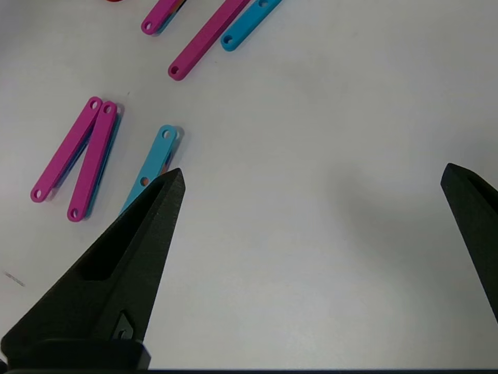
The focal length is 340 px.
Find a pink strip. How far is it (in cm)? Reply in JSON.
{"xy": [73, 141], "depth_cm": 35.5}
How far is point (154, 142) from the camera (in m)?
0.327
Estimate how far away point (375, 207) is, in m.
0.272
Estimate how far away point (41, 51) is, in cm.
41.5
